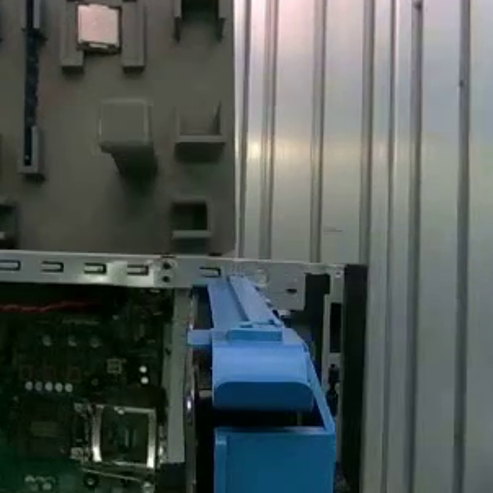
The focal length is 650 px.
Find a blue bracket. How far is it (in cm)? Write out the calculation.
Position in the image: (273, 469)
Endpoints: (213, 434), (332, 422)
Apparent size = √((332 − 213)² + (434 − 422)²) = 120 px
Physical size ≈ 2.0 cm
Distance from the camera = focal length × physical size / apparent size = 650 × 2.0 / 120 = 10.8 cm
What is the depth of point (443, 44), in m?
0.530
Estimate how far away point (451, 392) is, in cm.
51.5
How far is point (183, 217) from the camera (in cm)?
49.4
